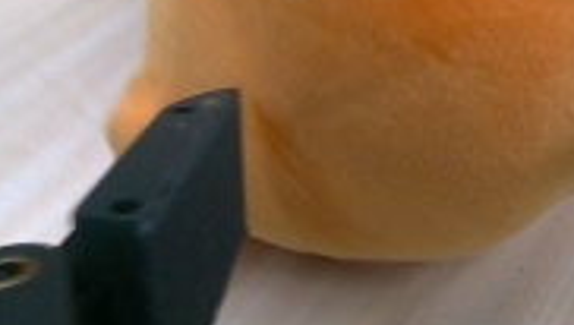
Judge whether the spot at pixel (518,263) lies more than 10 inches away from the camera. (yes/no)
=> no
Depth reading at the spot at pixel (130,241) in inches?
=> approx. 2.6 inches
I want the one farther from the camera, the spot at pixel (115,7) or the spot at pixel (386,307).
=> the spot at pixel (115,7)
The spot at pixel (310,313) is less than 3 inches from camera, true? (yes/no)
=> no
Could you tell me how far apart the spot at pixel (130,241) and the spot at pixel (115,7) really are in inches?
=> approx. 5.6 inches
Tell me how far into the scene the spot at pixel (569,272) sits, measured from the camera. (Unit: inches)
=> approx. 6.1 inches
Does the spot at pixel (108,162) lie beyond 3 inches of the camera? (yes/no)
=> yes
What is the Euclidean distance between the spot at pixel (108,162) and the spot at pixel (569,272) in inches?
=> approx. 4.4 inches
